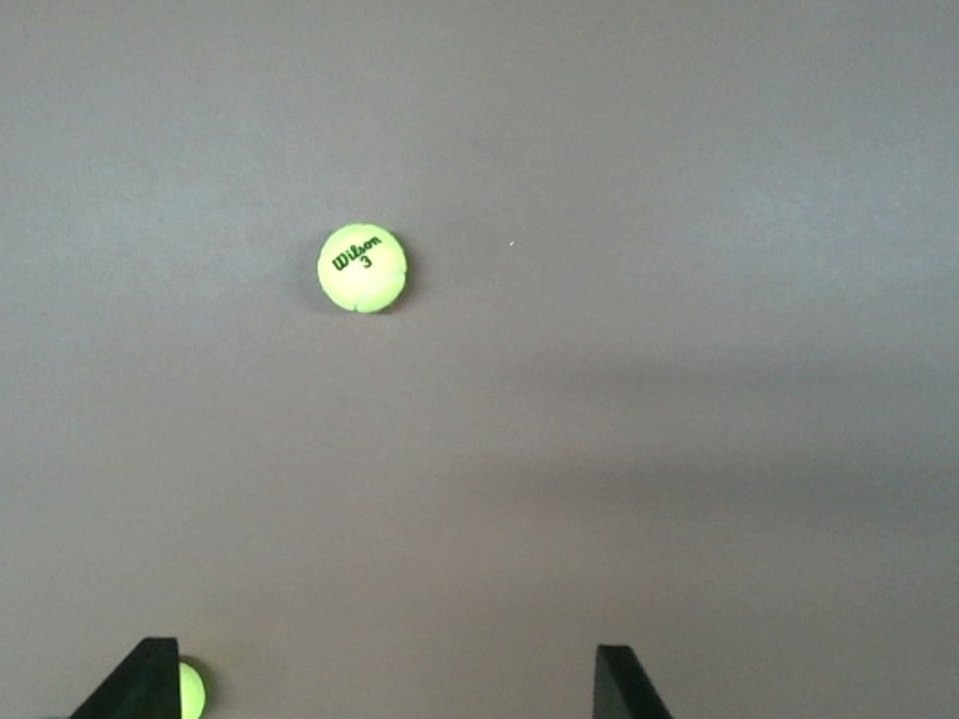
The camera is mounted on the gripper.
> sideways move needed to align with the ball near (x=364, y=260)?
left by 1.6 in
> up or down in the picture so the gripper points at the ball near (x=364, y=260)
up
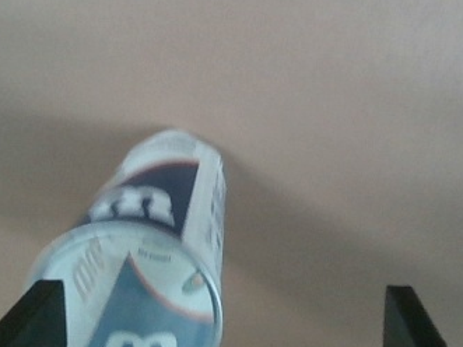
> sideways move needed to align with the can near (x=167, y=244)?
left by 1.1 in
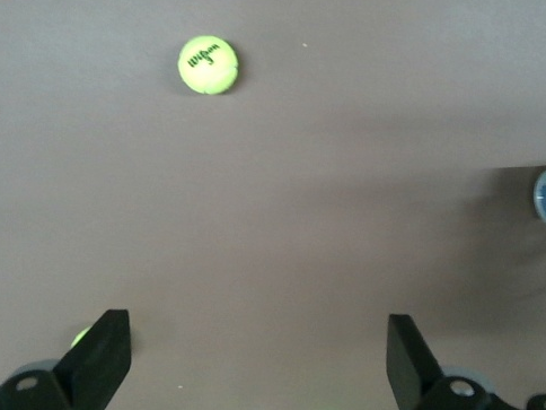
> sideways move needed to align with the ball near (x=207, y=61)?
left by 3.2 in
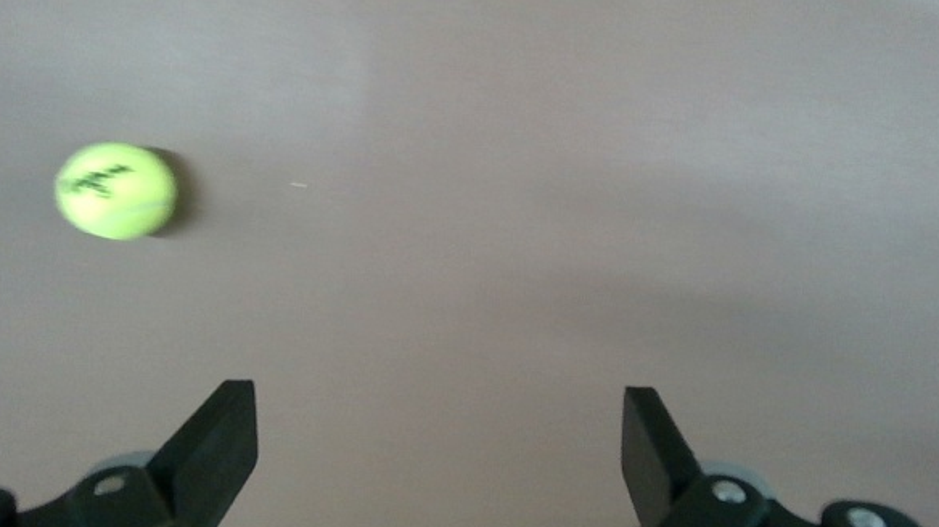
> sideways move needed to align with the ball near (x=114, y=187)?
left by 9.3 in
